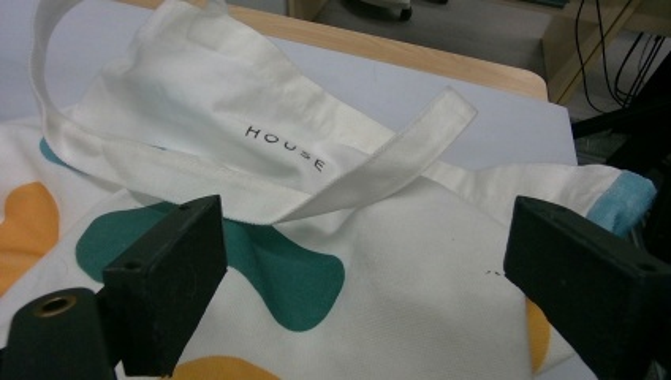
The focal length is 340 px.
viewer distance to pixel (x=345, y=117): 11.0 in
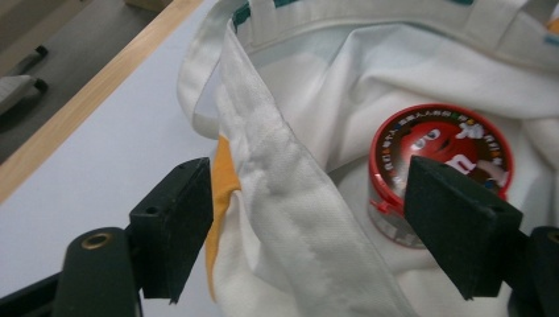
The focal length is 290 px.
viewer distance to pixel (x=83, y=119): 14.6 in
